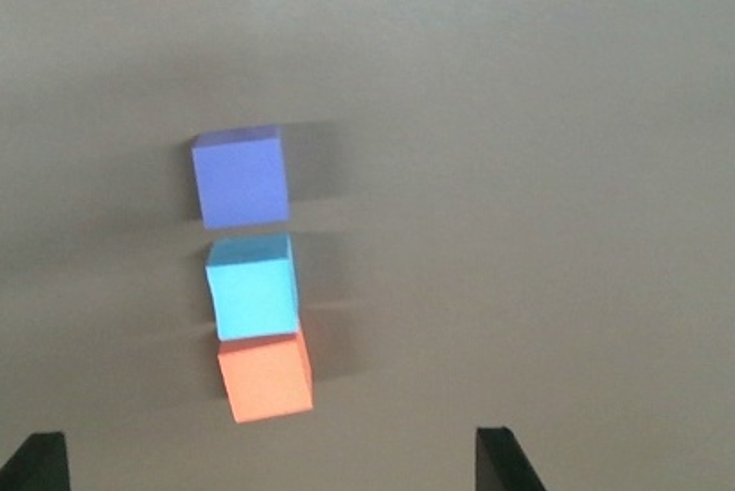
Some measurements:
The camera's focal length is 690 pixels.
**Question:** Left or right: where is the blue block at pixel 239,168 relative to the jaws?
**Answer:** left

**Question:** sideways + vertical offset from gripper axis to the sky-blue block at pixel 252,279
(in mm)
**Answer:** left: 34 mm / down: 46 mm

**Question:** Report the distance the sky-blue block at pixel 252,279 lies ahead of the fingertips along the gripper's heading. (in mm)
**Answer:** 340 mm

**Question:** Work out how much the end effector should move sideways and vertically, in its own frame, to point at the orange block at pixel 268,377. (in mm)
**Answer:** left: 24 mm / down: 127 mm

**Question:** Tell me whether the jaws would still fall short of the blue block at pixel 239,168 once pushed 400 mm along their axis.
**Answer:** no

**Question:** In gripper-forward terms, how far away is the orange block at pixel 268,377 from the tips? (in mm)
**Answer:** 354 mm

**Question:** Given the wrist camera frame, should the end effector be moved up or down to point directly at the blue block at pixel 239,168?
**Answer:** up

